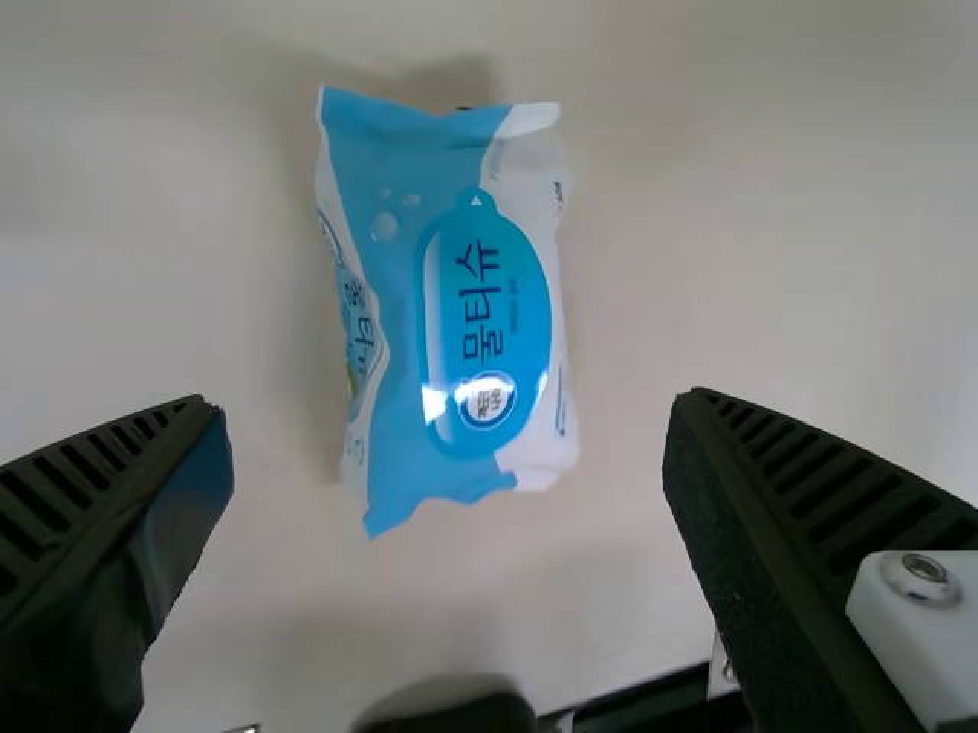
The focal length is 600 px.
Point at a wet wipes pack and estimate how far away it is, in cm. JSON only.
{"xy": [439, 205], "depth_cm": 17.2}
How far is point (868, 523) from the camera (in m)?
0.08
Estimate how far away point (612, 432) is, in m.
0.28
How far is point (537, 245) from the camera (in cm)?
18.4
